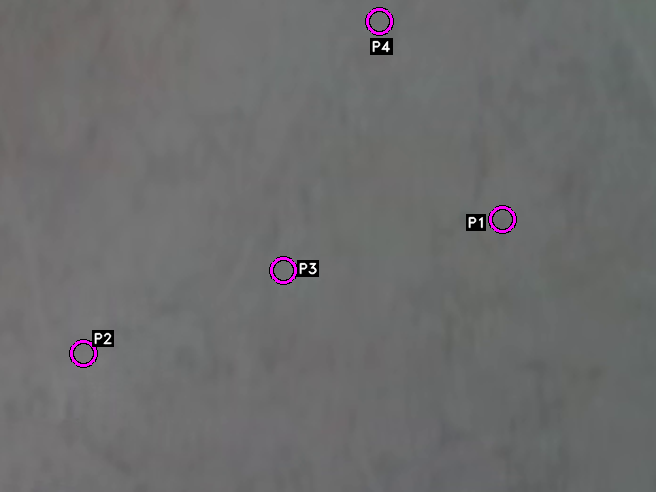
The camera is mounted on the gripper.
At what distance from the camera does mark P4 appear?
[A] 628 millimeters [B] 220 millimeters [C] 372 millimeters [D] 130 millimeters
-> A
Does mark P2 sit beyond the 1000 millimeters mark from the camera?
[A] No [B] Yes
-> A
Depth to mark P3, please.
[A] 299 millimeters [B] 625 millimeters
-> B
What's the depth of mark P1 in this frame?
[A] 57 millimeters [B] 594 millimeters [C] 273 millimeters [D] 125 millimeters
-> B
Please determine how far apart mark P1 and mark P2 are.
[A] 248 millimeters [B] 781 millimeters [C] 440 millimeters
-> A
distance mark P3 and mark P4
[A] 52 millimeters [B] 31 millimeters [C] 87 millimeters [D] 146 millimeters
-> D
